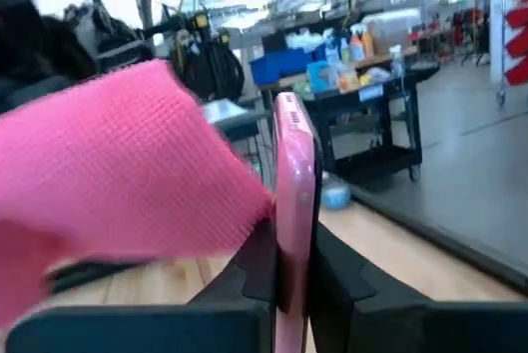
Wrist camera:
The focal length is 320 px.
Homework: given the wrist camera view, must the robot's hand move up or down to point directly at the phone at column 291, row 190?
up
